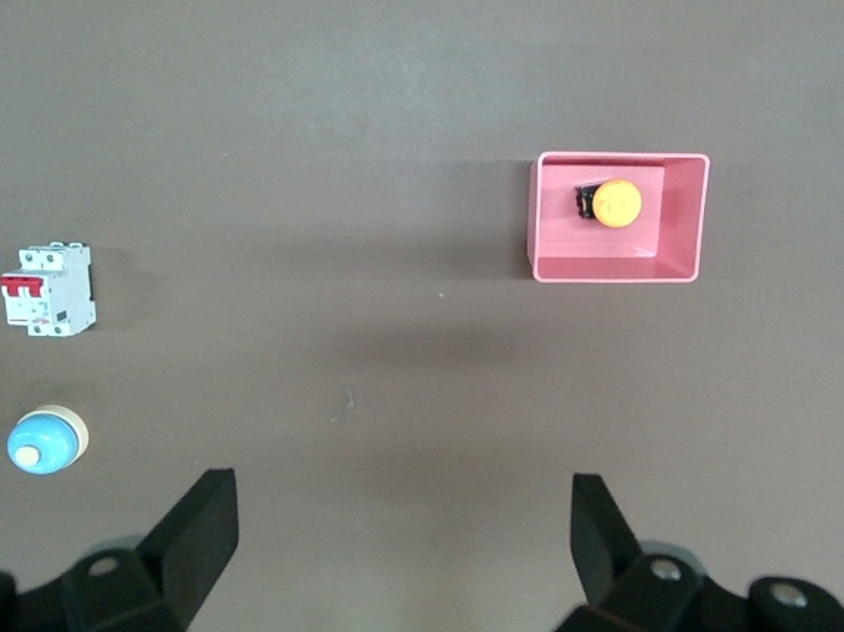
Which is at a greater distance from the camera, the yellow button or the pink box?
pink box

Check whether the yellow button measures more than 1.8 cm from side to side.
yes

